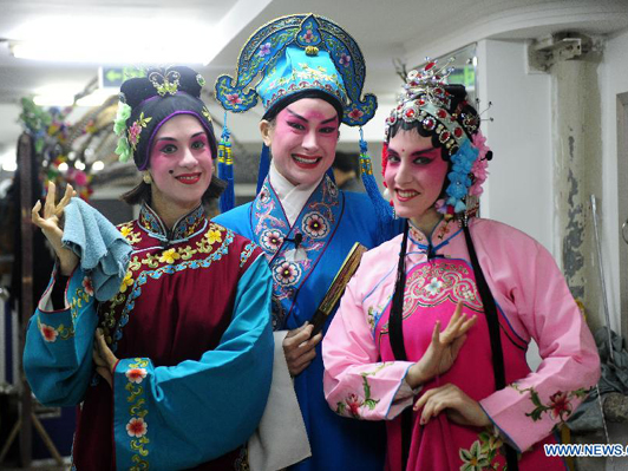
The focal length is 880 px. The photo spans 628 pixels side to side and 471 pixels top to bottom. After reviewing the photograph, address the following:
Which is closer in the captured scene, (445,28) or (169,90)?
(169,90)

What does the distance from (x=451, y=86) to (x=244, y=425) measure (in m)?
0.94

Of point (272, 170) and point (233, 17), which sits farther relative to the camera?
point (233, 17)

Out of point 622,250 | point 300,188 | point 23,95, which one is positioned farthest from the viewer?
point 23,95

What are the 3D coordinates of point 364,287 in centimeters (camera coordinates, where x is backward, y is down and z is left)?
(-214, 13, -12)

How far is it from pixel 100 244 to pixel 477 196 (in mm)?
889

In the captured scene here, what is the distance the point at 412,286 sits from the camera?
2051 millimetres

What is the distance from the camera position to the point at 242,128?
895cm

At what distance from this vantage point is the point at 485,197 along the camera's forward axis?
4.84 m

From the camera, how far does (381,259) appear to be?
2.17 m

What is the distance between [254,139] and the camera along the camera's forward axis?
8977 millimetres

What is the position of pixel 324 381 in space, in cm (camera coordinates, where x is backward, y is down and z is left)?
(-214, 36, -2)

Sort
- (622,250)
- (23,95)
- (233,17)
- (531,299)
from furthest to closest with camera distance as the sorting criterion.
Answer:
(23,95) > (233,17) > (622,250) > (531,299)

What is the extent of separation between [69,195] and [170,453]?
0.63 m

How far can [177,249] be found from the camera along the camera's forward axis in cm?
216

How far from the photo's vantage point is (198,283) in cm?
212

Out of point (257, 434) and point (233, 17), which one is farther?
point (233, 17)

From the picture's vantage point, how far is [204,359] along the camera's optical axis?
202 cm

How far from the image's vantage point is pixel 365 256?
221cm

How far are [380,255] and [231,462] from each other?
62 centimetres

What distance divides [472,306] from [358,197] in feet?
2.23

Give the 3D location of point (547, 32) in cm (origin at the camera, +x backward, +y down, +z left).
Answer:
(-466, -108, -124)

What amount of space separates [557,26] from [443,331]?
3022mm
